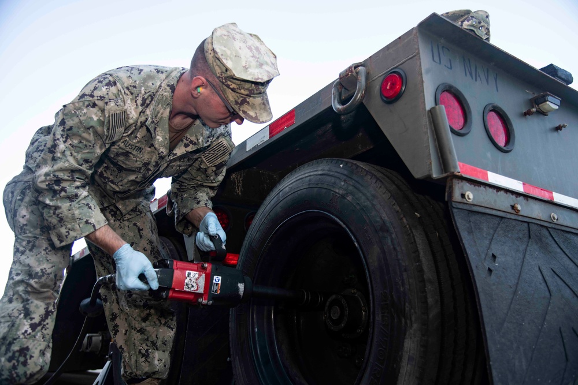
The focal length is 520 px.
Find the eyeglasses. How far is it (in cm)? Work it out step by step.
Location: (223, 100)
Endpoints: (206, 78), (234, 115)
Apparent size = sqrt((234 - 206)^2 + (115 - 78)^2) = 46 px
Actual size: about 12.2 cm
Distance = focal length * actual size / apparent size = 520 * 12.2 / 46 = 137.9 cm
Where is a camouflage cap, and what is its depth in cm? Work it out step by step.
Location: (243, 70)
Endpoints: (223, 25), (263, 122)
Apparent size = sqrt((263 - 223)^2 + (122 - 25)^2) = 105 px
Actual size: about 27.0 cm
Distance = focal length * actual size / apparent size = 520 * 27.0 / 105 = 133.7 cm
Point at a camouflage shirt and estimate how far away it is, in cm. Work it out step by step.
Location: (121, 154)
Endpoints: (34, 182), (227, 124)
Apparent size = sqrt((227 - 34)^2 + (182 - 124)^2) = 202 px
Actual size: about 53.2 cm
Distance = focal length * actual size / apparent size = 520 * 53.2 / 202 = 137.0 cm
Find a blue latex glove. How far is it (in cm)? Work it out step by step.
Location: (133, 269)
Endpoints: (117, 250), (153, 290)
Apparent size = sqrt((153 - 117)^2 + (290 - 250)^2) = 54 px
Actual size: about 12.5 cm
Distance = focal length * actual size / apparent size = 520 * 12.5 / 54 = 120.4 cm
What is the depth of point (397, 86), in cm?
101.5
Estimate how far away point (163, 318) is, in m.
1.550
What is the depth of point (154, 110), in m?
1.383
